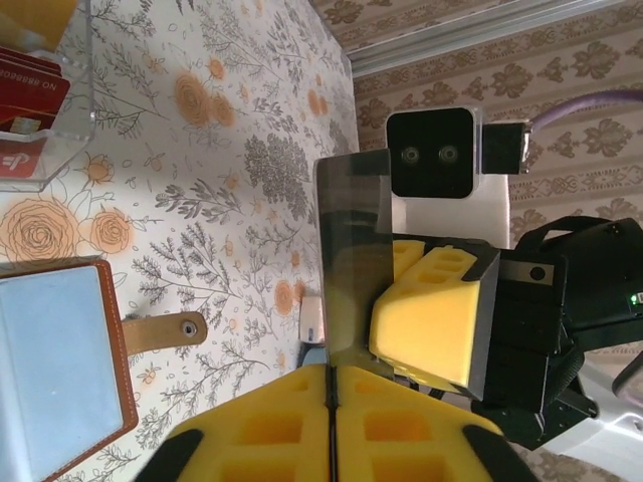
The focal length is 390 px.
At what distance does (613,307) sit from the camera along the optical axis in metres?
0.209

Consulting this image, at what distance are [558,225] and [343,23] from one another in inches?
25.04

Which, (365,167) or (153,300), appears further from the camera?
(153,300)

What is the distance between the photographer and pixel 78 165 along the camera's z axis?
8.95 inches

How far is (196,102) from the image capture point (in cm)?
33.2

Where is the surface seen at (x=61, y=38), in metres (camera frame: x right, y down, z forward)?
(-0.120, -0.092, 0.176)

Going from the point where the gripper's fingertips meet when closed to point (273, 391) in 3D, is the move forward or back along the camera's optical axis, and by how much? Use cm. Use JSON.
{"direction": "back", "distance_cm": 1.7}

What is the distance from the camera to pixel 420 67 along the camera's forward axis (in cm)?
80.6

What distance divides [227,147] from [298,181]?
0.486 ft

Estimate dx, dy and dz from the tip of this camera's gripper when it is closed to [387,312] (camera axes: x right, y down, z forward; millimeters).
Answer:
(17, -13, 21)

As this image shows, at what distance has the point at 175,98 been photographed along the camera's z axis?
309mm

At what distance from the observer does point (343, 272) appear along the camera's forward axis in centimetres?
9.9

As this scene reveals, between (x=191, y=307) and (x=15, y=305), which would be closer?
(x=15, y=305)

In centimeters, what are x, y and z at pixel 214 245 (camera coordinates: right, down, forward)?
(-9.4, 0.3, 33.4)

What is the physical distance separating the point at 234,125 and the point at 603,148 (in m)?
0.631

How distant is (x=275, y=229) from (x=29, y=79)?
11.31 inches

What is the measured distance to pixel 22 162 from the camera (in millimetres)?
183

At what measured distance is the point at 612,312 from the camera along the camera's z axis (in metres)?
0.211

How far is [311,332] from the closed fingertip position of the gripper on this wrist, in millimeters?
369

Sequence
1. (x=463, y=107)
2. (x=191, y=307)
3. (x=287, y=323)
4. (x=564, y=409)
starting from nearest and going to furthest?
(x=463, y=107)
(x=564, y=409)
(x=191, y=307)
(x=287, y=323)

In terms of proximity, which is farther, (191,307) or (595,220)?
(191,307)

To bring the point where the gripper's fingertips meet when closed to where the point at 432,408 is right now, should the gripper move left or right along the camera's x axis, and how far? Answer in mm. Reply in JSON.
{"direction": "right", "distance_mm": 17}

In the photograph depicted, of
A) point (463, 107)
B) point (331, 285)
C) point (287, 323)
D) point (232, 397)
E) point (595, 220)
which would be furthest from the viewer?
point (287, 323)

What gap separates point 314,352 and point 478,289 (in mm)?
357

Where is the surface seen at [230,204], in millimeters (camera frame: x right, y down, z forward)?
(-87, -35, 362)

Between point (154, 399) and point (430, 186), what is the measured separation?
22.3 cm

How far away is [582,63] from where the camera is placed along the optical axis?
2.238 feet
